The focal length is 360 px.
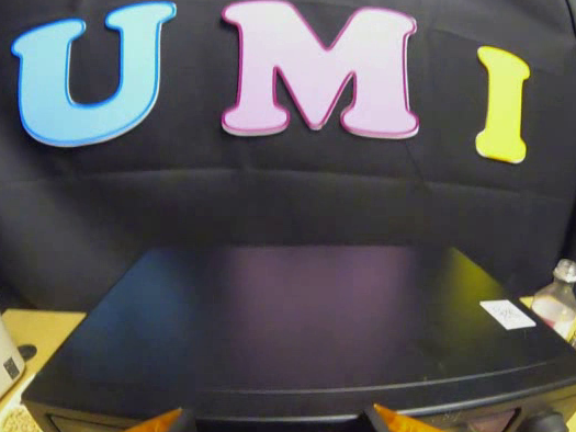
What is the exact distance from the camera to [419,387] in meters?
0.14

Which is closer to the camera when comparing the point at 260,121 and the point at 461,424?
the point at 461,424

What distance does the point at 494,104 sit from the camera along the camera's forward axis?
64.2cm

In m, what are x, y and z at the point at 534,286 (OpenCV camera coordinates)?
(0.651, 0.180, 0.766)

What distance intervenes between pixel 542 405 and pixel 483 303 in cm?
10.1

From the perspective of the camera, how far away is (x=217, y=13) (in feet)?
1.81

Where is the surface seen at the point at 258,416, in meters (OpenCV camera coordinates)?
(-0.012, 0.092, 0.123)

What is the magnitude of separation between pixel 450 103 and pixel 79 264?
2.631 feet

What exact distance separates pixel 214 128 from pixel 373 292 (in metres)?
0.46

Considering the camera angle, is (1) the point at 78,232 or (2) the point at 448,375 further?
(1) the point at 78,232

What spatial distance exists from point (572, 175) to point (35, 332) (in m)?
1.22

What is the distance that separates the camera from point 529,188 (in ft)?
2.28

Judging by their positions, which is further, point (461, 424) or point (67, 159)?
point (67, 159)

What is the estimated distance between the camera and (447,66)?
0.61m

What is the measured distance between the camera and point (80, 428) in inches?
4.75

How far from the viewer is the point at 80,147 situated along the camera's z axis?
0.56m

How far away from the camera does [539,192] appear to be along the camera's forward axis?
2.302 ft

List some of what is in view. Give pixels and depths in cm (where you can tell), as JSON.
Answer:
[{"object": "small clear bottle", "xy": [557, 298]}, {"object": "round black knob", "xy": [541, 431], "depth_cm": 12.7}, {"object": "small white sticker", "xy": [507, 314], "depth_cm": 20.4}]
